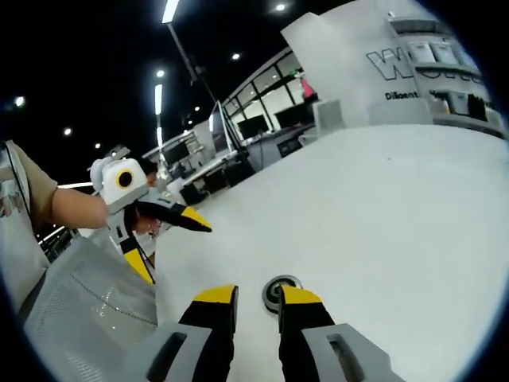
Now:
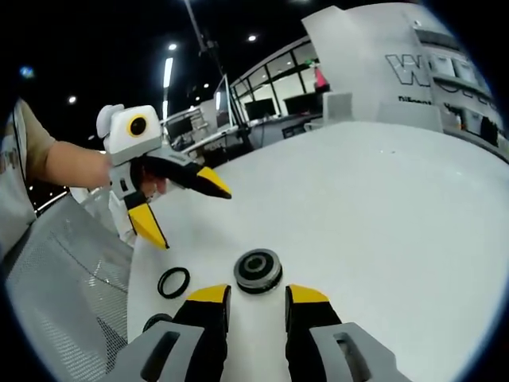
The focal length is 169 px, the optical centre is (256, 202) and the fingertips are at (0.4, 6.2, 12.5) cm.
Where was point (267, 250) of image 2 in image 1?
[287, 275]
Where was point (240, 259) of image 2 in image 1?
[265, 285]
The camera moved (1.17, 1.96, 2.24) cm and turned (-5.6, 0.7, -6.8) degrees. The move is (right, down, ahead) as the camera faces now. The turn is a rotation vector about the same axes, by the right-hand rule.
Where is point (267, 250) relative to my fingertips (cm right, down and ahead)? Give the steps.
Same point in image 1: (287, 275)
Lens distortion: small
With the camera's turn undone = (287, 275) rotated by (5.6, -0.7, 6.8) degrees = (276, 259)
Disparity in x = 276 - 267 = 9 px, too small to triangulate
Depth ≈ 15.0 cm
Right of the camera = (x - centre x) · depth / focal length = (267 - 256) · 15.0 / 169 = 1.0 cm
Down from the camera = (y - centre y) · depth / focal length = (250 - 202) · 15.0 / 169 = 4.3 cm
Offset = (right, down, depth) - fingertips = (1.0, 4.3, 15.0) - (0.4, 6.2, 12.5) = (0.6, -1.9, 2.5) cm
Would closing now pinch that exact spot? no
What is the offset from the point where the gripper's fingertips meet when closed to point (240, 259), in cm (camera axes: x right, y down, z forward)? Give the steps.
Same point in image 1: (265, 285)
Lens distortion: small
With the camera's turn undone = (265, 285) rotated by (5.6, -0.7, 6.8) degrees = (254, 266)
Disparity in x = 254 - 240 = 14 px
Pixels from centre = 254 - 256 = -2 px
Depth = (focal length · move right - pixels from centre · move ahead) / disparity = (169 · 1.17 - (-2) · 2.24) / 14 = (197.73 - (-4.48)) / 14 = 202.21 / 14 = 14.4 cm
Right of the camera = (x - centre x) · depth / focal length = (240 - 256) · 14.4 / 169 = -1.4 cm
Down from the camera = (y - centre y) · depth / focal length = (259 - 202) · 14.4 / 169 = 4.9 cm
Offset = (right, down, depth) - fingertips = (-1.4, 4.9, 14.4) - (0.4, 6.2, 12.5) = (-1.8, -1.3, 1.9) cm
Would closing now pinch that exact spot? no
